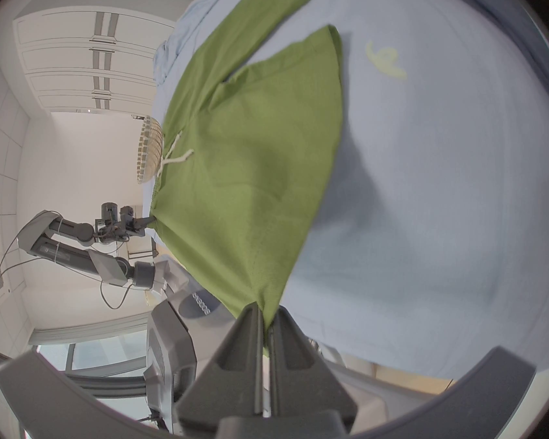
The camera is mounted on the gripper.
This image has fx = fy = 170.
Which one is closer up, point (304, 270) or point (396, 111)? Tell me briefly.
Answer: Point (396, 111) is nearer the lens.
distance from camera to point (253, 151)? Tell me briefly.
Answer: Roughly 15.5 centimetres.
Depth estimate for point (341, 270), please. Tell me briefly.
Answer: It's about 11.5 centimetres away.
